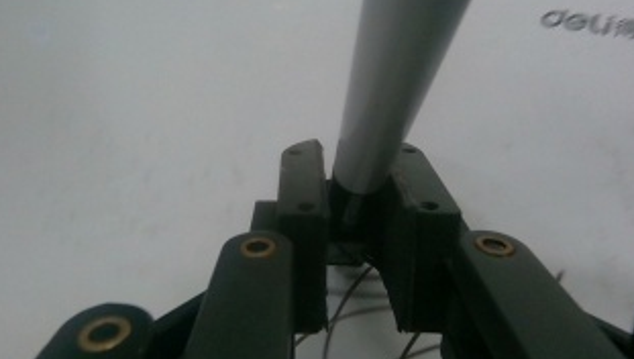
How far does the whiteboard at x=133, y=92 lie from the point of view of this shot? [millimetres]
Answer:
178 millimetres from the camera.
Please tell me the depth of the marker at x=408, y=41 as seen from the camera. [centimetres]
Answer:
It's about 5.2 centimetres away.
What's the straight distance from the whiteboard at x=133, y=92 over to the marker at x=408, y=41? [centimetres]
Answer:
That's roughly 15.4 centimetres.
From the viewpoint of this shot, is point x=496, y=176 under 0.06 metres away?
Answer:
No.
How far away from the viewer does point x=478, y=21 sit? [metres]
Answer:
Looks like 0.129 metres.
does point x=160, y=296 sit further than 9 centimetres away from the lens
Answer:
Yes.
